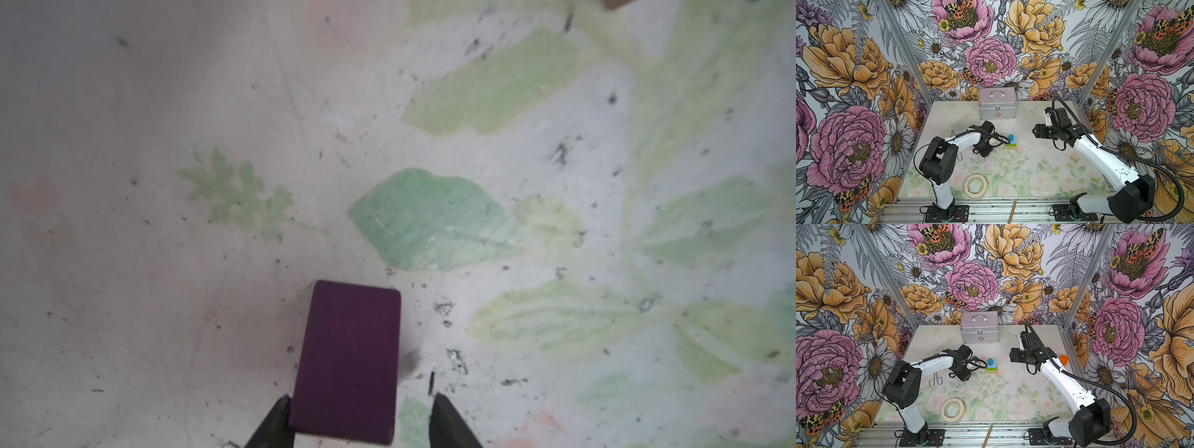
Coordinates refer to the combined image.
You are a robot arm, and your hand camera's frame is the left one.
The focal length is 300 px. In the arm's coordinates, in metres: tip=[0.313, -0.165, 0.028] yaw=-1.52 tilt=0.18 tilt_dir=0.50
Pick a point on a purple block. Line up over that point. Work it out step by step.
Purple block: at (347, 362)
Spot straight below the gripper: (365, 375)
Gap right in the picture ≈ -0.004 m
Gap up in the picture ≈ 0.020 m
Picture right, in the arm's axes = (cos(yaw), sin(yaw)) = (cos(-1.52), sin(-1.52)) = (0.051, -0.999)
Picture up, in the arm's axes = (-sin(yaw), cos(yaw)) = (0.999, 0.051)
Move = gap right * picture right + gap up * picture up = -0.004 * (0.051, -0.999) + 0.020 * (0.999, 0.051) = (0.020, 0.005) m
Target = tip + move = (0.313, -0.165) + (0.020, 0.005) = (0.333, -0.160) m
Length of the move = sqrt(0.020^2 + 0.005^2) = 0.021 m
Lined up before the move (within 0.02 m)? 0.021 >= 0.02, so no
